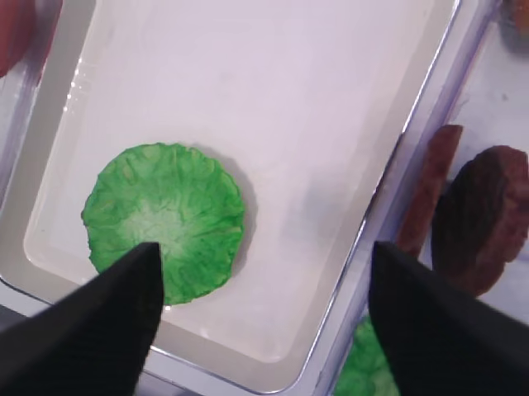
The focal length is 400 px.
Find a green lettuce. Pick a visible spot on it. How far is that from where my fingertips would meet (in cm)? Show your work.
Where the fingertips would meet: pixel (265, 267), depth ≈ 12.2 cm
Green lettuce: pixel (166, 194), depth ≈ 29.1 cm
Ahead = object depth - fingertip depth = 29.1 - 12.2 = 16.9 cm
Right of the fingertips ≈ -7.2 cm
Down from the fingertips ≈ -1.9 cm
Total distance = √(ahead² + right² + down²) = √(16.9² + (-7.2)² + (-1.9)²) = 18.5 cm
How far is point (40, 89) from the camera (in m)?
0.290
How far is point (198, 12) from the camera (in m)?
0.294
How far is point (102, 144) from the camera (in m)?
0.314
